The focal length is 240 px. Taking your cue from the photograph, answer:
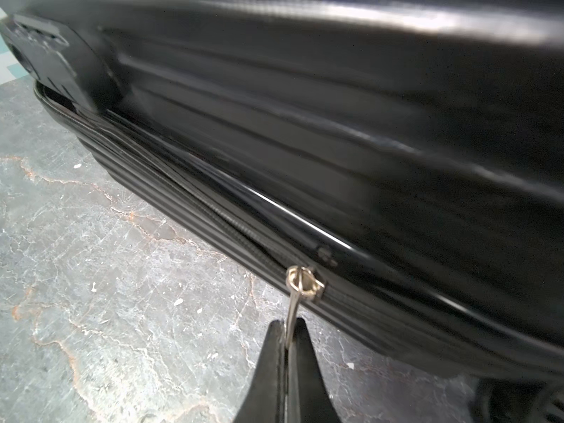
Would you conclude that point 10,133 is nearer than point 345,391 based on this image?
No

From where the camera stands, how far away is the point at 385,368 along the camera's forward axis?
153 mm

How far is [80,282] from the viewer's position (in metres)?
0.206

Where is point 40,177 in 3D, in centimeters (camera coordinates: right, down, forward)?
(-28.8, -3.8, 28.7)

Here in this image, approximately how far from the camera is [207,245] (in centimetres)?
21.7

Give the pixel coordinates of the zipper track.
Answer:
(212,214)

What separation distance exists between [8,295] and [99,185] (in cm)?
11.8

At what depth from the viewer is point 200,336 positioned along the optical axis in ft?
0.573

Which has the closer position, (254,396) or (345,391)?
(254,396)

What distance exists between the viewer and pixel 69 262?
219 mm

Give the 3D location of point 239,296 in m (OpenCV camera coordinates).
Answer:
(-0.033, 0.062, 0.188)

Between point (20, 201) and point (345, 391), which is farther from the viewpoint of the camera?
point (20, 201)

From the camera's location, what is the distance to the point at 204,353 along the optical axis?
0.168 m

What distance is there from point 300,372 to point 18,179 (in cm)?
39.7

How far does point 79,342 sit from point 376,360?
0.694ft

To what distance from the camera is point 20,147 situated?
32.5 centimetres

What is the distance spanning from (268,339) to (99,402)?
152 mm

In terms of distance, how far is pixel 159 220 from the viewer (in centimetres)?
23.7
